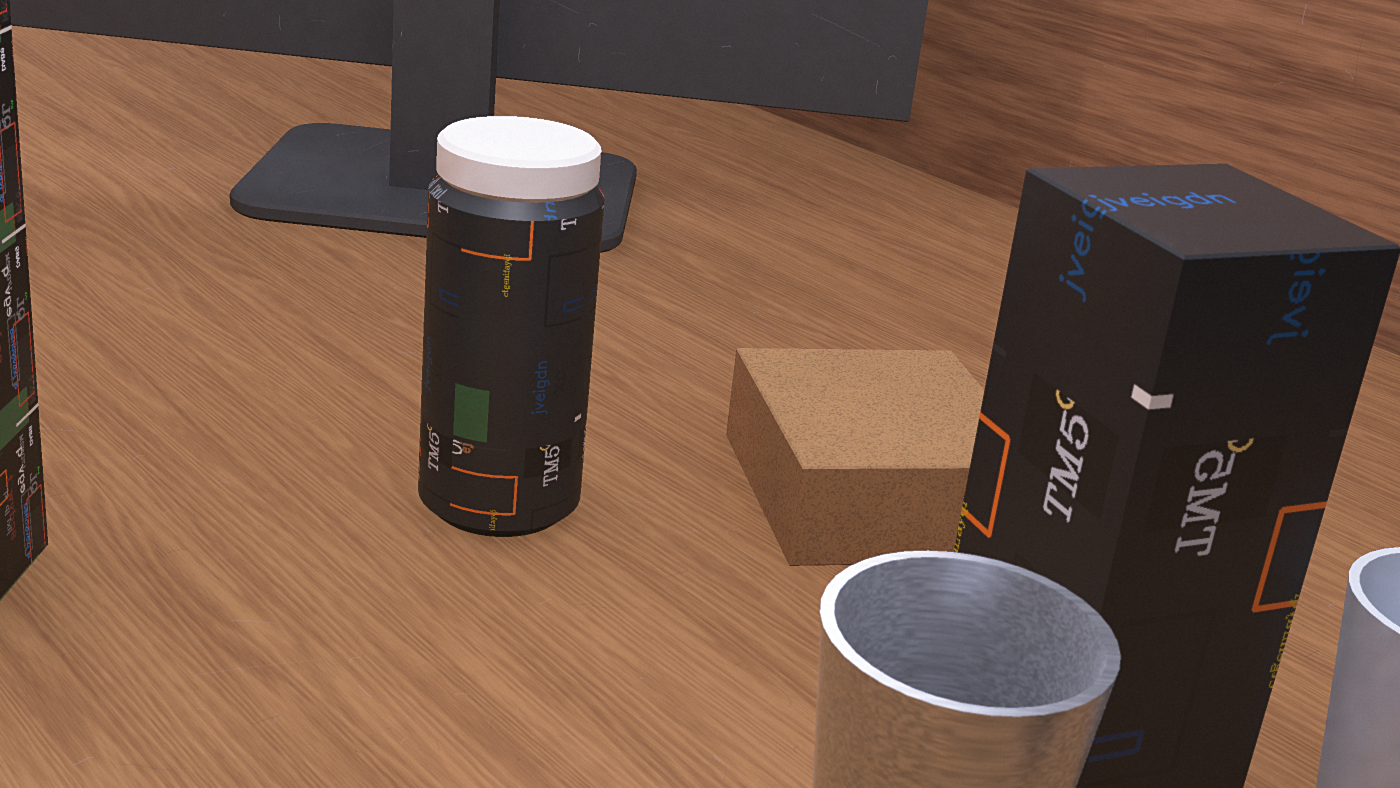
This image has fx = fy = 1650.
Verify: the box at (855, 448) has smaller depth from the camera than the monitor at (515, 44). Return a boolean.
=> True
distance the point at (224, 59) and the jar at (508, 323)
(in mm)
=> 723
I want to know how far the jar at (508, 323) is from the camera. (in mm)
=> 578
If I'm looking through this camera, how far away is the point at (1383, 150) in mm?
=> 879
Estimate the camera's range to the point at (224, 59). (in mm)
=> 1208
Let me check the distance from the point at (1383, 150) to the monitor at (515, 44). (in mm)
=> 478
